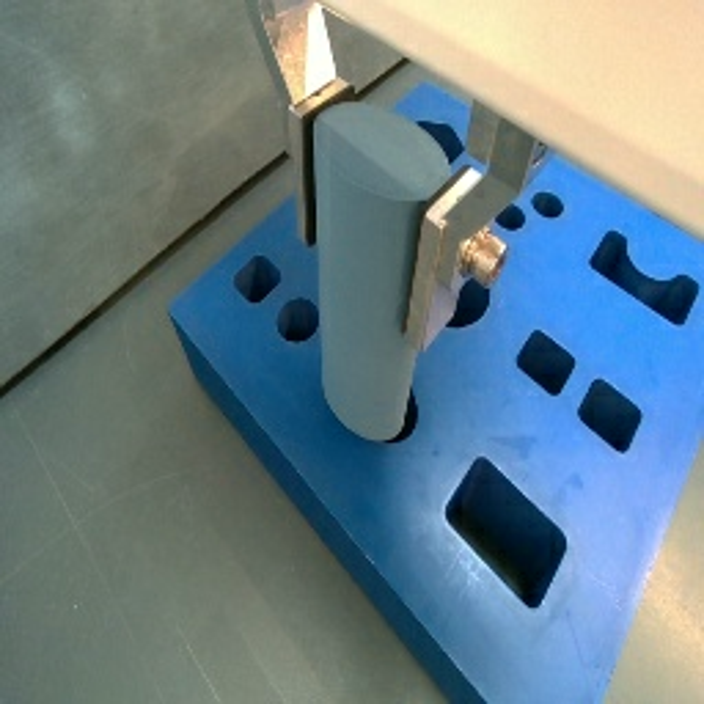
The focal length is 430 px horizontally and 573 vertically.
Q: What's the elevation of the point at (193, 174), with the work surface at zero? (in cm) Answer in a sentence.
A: It's 2.4 centimetres up.
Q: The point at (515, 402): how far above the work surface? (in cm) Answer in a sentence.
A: Its height is 5.0 centimetres.
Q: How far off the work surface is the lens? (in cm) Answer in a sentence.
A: The camera is at 22.4 centimetres.
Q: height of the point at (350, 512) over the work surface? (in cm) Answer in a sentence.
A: It's 5.0 centimetres up.
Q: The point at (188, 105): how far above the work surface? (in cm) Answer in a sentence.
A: Its height is 5.0 centimetres.
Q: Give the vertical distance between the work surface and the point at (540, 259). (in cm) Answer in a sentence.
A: Its height is 5.0 centimetres.
